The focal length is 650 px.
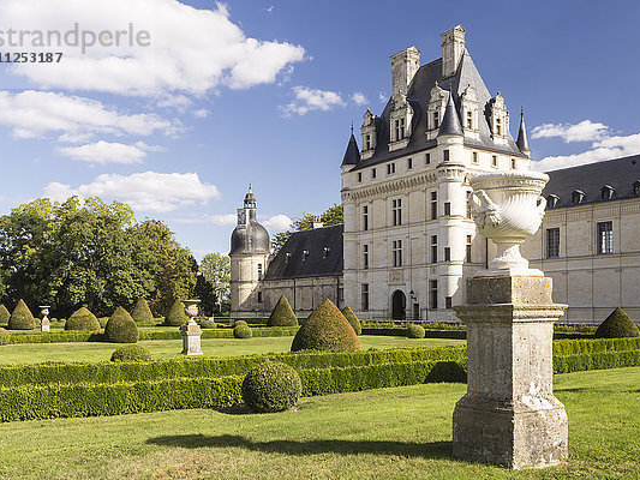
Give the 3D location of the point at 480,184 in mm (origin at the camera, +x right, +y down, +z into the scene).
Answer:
(1776, -616, 7124)

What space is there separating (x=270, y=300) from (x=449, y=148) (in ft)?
88.0

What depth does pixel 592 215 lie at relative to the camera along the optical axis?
129 ft

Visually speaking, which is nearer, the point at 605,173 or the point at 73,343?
the point at 73,343

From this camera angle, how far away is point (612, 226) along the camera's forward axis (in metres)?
38.2

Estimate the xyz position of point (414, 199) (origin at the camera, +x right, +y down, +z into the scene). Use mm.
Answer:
(6692, -2836, 45617)

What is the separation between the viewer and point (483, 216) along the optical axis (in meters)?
6.94

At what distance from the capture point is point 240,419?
11235mm

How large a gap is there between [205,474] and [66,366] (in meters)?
9.22

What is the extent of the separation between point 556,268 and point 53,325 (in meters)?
31.7

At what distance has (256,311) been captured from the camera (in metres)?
63.0

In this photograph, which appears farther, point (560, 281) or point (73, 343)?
point (560, 281)

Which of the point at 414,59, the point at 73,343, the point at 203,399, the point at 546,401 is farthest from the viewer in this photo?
the point at 414,59

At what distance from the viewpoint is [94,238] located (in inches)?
1914

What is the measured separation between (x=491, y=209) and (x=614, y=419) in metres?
3.99

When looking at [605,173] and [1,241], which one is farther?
[1,241]

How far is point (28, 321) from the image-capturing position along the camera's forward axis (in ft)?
129

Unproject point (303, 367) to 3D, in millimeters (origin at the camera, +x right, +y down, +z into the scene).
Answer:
(-412, 3151, 16005)

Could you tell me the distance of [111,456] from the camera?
26.1 feet

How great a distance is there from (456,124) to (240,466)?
124ft

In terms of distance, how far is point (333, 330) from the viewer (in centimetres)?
1772

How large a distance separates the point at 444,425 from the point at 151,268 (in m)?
46.2

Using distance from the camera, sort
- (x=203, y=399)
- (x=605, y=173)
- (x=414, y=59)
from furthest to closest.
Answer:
(x=414, y=59) > (x=605, y=173) > (x=203, y=399)
